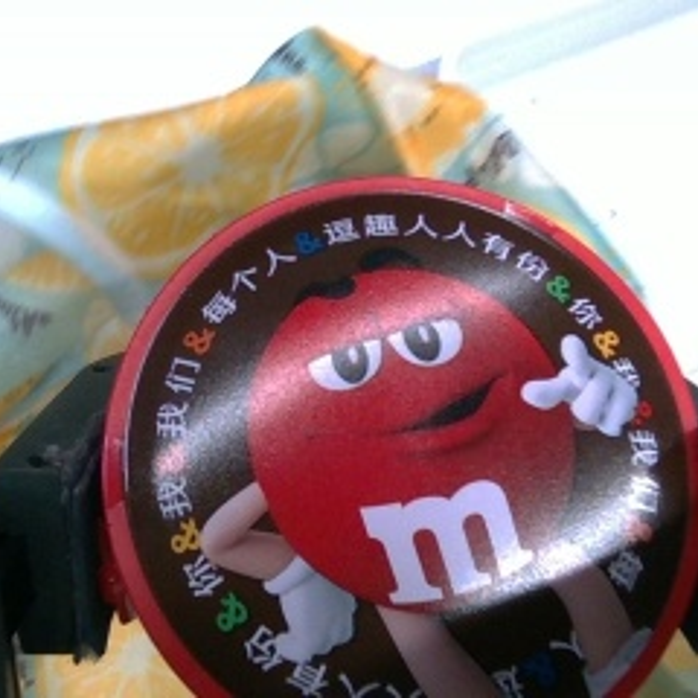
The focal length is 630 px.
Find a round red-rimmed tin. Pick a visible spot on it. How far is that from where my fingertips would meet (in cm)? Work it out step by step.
Where the fingertips would meet: pixel (367, 391), depth ≈ 11.4 cm
Round red-rimmed tin: pixel (341, 402), depth ≈ 7.1 cm
Ahead = object depth - fingertip depth = 7.1 - 11.4 = -4.3 cm
Right of the fingertips ≈ -0.6 cm
Down from the fingertips ≈ -0.1 cm
Straight-line distance = sqrt(ahead^2 + right^2 + down^2) = sqrt((-4.3)^2 + (-0.6)^2 + (-0.1)^2) = 4.3 cm
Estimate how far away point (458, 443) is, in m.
0.071
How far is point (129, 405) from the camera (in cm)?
7.0
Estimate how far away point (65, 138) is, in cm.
11.3
